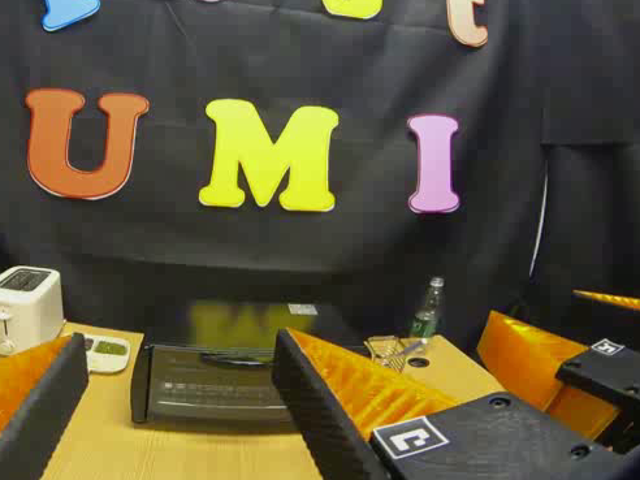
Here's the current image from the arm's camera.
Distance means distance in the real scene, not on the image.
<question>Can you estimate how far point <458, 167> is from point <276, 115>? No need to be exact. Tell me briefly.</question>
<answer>My estimate is 536 mm.</answer>
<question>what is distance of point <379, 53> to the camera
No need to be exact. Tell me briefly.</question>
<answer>The camera is 1012 mm from point <379, 53>.</answer>
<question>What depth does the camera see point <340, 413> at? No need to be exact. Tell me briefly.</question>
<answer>Approximately 103 mm.</answer>
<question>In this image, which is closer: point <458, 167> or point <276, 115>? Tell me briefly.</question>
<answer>Point <276, 115>, by the look of it.</answer>
